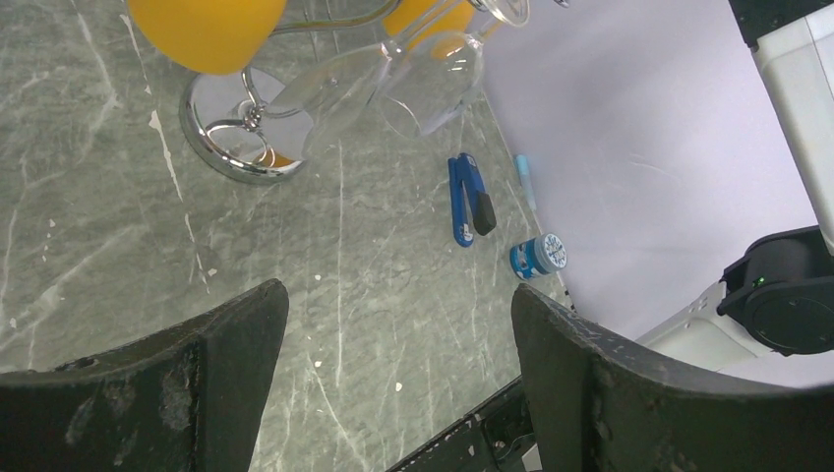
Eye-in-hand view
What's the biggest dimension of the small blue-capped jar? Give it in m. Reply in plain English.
0.087 metres.

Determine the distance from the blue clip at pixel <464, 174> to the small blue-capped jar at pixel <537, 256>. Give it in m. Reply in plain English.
About 0.174 metres apart.

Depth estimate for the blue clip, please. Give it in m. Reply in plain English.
0.669 metres.

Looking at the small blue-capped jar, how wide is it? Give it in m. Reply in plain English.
Looks like 0.062 metres.

